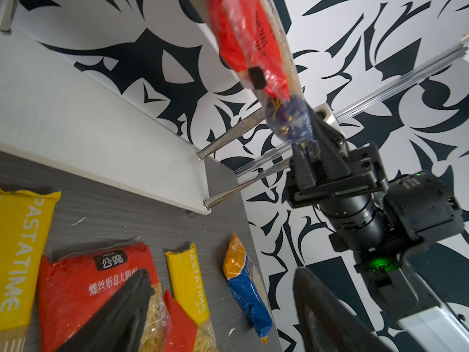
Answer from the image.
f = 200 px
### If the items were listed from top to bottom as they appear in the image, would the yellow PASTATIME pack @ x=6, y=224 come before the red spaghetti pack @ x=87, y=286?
yes

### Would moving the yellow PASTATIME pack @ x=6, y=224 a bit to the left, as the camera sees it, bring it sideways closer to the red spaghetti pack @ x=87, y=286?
no

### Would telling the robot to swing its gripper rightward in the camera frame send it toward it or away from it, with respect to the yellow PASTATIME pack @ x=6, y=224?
away from it

